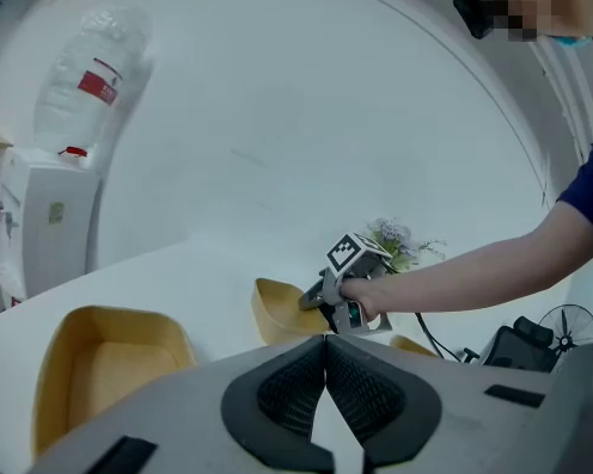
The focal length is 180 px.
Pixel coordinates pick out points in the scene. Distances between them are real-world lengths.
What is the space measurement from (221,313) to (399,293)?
0.956 ft

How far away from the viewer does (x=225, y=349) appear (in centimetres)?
21.6

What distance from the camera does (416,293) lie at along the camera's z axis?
0.21 metres

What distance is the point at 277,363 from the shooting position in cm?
7.1

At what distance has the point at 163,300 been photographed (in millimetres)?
250

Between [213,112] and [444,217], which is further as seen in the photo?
[444,217]

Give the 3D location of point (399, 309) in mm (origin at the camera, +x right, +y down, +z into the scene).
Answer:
(151, 108, 227)

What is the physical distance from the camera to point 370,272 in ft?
0.93

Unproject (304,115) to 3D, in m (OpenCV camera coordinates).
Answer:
(0.016, -0.398, 0.535)

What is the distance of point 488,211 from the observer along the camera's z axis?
2.148 ft

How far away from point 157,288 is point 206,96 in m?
0.60

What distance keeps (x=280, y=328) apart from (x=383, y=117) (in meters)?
0.74

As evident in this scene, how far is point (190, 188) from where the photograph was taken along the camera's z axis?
0.53 meters

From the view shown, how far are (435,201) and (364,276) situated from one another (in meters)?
0.61

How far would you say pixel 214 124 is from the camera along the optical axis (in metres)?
0.52

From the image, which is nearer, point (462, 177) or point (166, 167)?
point (166, 167)

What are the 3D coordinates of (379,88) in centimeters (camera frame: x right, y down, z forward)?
(29.3, -57.3, 53.9)

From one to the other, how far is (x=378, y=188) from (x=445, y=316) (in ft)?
2.54

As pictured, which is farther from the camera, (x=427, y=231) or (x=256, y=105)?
(x=427, y=231)

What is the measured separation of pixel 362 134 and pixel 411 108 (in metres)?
0.28

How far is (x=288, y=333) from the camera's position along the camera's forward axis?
257 millimetres
